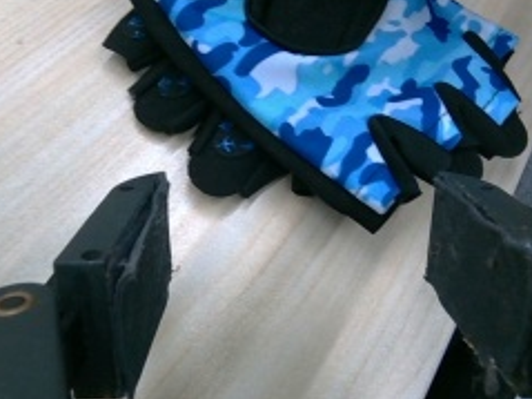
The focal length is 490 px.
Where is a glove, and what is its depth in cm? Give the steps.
Location: (368, 114)
Edge pixels: (147, 72), (518, 101)
Size in pixels = sqrt((518 - 147)^2 + (101 - 72)^2) = 372 px
Real size ≈ 11.2 cm
Depth = focal length * real size / size in pixels = 490 * 11.2 / 372 = 14.8 cm
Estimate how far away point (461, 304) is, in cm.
8.5
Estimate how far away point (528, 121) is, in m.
0.169
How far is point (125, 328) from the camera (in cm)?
7.0
